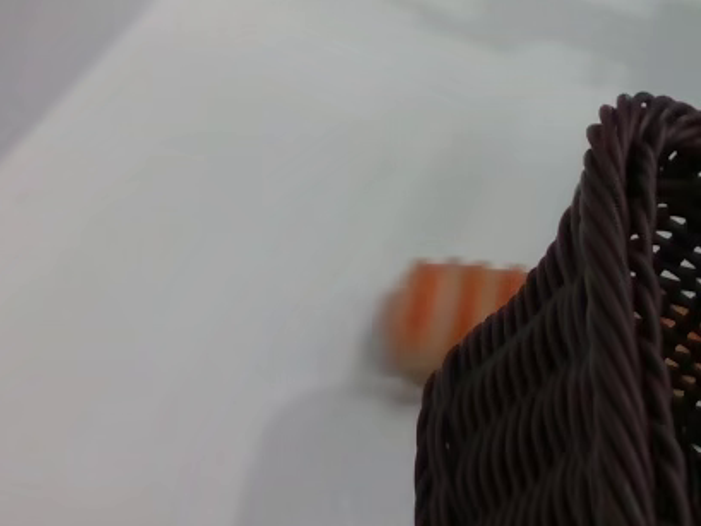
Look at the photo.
Looking at this photo, what's the depth of the long bread at (449, 310), in cm? Use a full sentence.
The estimated depth of the long bread at (449, 310) from the camera is 50.0 cm.
Could you check which is nearer to the camera, the table at (168, 225) or the surface at (444, 48)? Use a full sentence.
Of the table at (168, 225) and the surface at (444, 48), the lower depth value goes to the table at (168, 225).
What's farther from the viewpoint: the surface at (79, 24) or the surface at (223, 334)? Use a full sentence.
For the surface at (79, 24) versus the surface at (223, 334), the deeper object is the surface at (79, 24).
